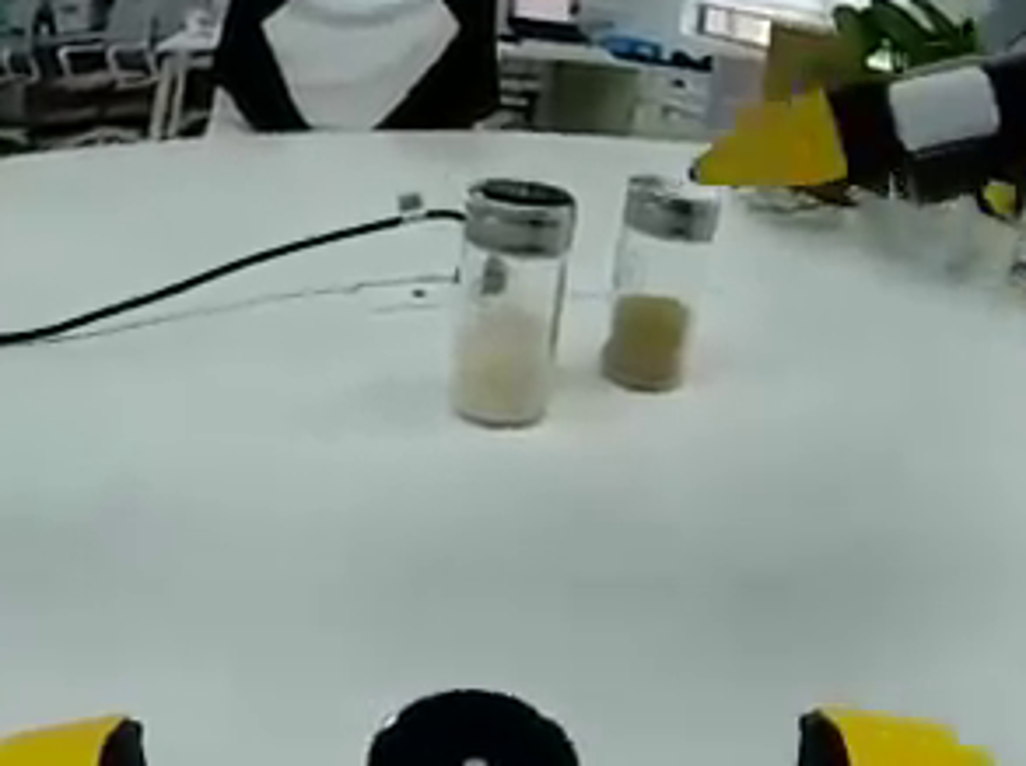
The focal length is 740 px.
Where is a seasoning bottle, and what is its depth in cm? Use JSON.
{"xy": [513, 218], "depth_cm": 33.6}
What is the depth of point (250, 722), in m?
0.23
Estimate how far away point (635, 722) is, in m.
0.24
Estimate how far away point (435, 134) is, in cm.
104.1
